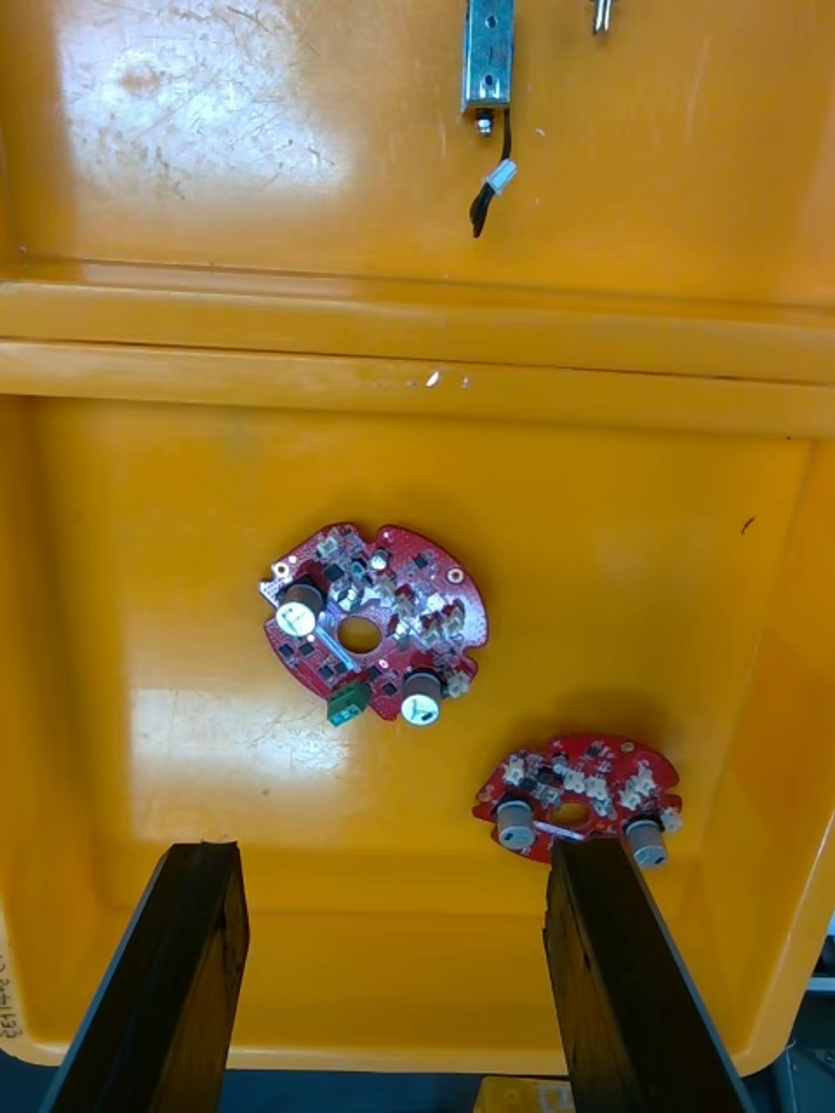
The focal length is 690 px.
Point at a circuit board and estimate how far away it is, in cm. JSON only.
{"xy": [421, 609], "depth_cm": 27.2}
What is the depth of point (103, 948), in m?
0.329
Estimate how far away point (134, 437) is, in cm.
26.0
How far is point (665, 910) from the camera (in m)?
0.353
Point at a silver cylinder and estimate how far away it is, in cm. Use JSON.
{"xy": [514, 825], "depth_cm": 30.5}
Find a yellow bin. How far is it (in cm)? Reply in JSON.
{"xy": [218, 296], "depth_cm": 18.3}
